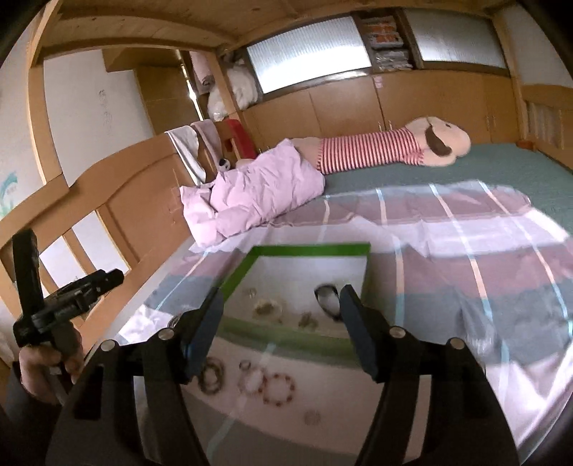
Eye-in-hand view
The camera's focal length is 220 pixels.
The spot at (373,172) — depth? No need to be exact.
About 36 inches
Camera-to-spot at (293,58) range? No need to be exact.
About 41 inches
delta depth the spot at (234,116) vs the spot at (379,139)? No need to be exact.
About 11 inches
